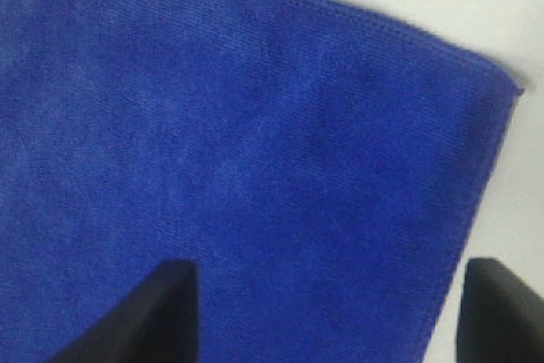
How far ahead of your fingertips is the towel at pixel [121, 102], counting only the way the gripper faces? 145mm.
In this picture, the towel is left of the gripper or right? Left.
